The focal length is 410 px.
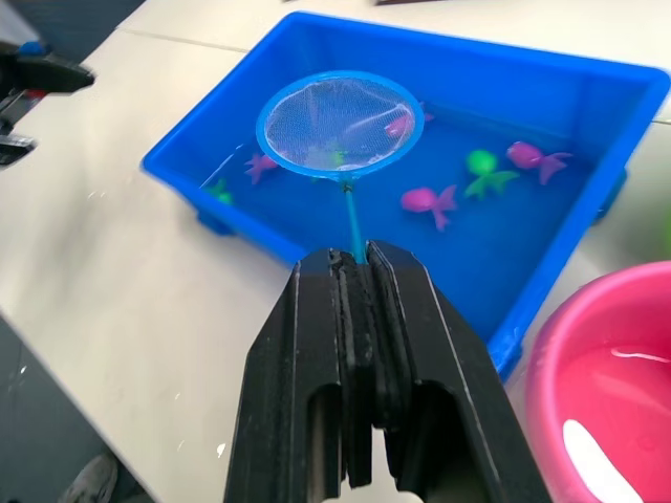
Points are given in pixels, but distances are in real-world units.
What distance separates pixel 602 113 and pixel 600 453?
0.19 metres

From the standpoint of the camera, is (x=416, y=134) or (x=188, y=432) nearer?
(x=416, y=134)

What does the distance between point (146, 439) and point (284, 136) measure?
23.8 cm

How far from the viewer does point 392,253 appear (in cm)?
8.1

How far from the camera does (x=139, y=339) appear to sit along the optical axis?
0.34 metres

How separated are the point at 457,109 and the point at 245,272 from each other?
0.680 ft

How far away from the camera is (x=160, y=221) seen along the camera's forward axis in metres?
0.40

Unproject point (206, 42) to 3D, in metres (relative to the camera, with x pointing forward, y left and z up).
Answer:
(0.560, 0.178, 0.284)

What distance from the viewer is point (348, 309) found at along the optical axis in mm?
69

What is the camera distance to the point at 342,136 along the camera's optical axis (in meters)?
0.19

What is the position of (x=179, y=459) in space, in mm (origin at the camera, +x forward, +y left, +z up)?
(271, 104, -141)

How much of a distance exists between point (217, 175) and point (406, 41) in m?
0.20

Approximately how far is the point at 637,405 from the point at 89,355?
15.38 inches

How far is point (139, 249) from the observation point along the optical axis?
1.277 ft

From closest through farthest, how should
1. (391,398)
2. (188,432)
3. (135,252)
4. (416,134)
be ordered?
(391,398) → (416,134) → (188,432) → (135,252)

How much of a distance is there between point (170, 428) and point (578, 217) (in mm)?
287

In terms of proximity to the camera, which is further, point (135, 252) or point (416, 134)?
point (135, 252)

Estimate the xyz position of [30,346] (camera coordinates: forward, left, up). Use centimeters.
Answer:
(37.6, 28.3, -9.1)

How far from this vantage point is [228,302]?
0.32 m

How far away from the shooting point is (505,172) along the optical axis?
28.4cm

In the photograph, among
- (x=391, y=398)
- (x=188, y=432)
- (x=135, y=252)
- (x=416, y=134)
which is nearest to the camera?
(x=391, y=398)

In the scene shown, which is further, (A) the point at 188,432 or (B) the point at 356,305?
(A) the point at 188,432

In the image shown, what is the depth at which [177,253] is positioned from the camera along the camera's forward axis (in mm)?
366
